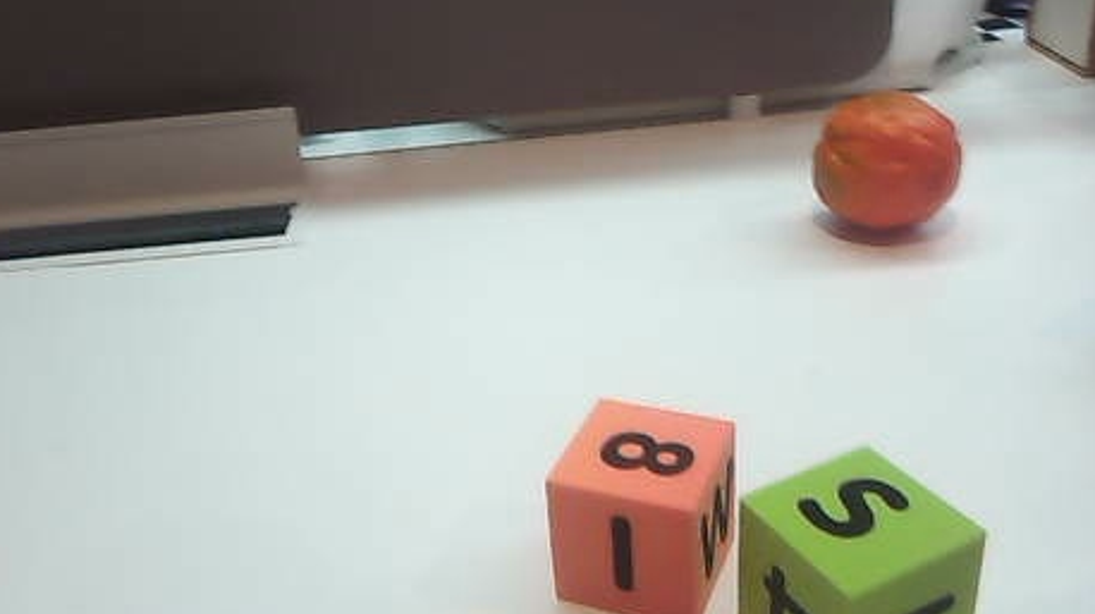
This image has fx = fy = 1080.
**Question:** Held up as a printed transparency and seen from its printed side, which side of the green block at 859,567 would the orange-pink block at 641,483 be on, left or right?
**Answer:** Left.

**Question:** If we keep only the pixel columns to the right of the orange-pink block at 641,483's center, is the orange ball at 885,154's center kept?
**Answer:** Yes.

